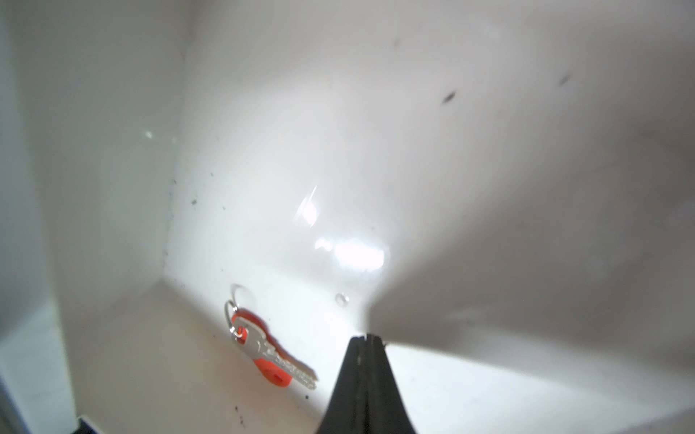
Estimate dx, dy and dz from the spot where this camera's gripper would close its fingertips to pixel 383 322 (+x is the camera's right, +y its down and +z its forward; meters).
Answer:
(0.009, -0.010, 0.000)

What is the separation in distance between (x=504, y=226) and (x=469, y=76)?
39 mm

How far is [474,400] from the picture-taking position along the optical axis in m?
0.092

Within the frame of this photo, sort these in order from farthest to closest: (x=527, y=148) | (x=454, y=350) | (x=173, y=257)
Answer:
(x=173, y=257)
(x=454, y=350)
(x=527, y=148)

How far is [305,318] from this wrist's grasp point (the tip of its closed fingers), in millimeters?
30

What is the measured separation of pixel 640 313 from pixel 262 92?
0.411ft

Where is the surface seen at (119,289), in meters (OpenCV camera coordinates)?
(-0.122, 0.037, 0.124)

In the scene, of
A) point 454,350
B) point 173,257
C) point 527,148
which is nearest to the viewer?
point 527,148

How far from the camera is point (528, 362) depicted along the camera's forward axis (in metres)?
0.079

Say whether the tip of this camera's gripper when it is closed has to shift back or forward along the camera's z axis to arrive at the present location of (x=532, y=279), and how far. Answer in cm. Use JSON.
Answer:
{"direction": "back", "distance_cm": 2.4}

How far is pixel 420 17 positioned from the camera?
0.061 meters

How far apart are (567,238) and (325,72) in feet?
0.262

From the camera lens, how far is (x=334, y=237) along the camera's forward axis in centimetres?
9.1

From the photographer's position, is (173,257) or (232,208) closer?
(232,208)

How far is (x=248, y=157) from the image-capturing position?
9.3 cm

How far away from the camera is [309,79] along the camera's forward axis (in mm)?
75

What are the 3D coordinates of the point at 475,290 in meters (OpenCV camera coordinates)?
(0.037, 0.023, 0.078)

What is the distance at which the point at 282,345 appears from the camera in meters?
0.125

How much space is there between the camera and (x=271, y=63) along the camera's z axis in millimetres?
78

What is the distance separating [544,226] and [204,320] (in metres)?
0.172

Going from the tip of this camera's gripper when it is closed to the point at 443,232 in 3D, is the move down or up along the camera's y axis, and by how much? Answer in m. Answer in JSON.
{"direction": "up", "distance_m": 0.045}

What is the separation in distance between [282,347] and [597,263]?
0.427 ft

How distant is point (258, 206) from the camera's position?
3.93 inches

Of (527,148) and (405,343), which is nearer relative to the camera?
(527,148)

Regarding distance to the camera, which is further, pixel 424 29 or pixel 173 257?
pixel 173 257

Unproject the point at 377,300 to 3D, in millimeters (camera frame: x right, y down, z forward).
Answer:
(7, 32, 93)
